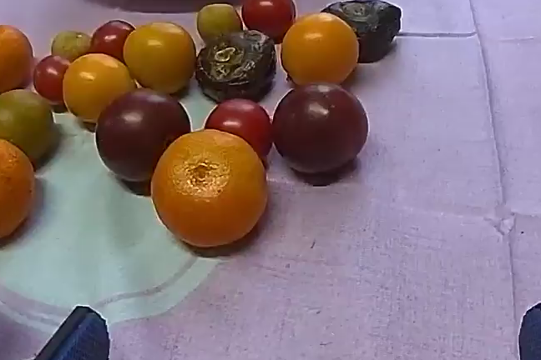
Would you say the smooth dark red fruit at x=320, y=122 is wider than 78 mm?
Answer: no
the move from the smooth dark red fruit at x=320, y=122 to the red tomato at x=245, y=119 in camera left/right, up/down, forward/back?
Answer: left 31 mm, up 3 mm, forward 14 mm
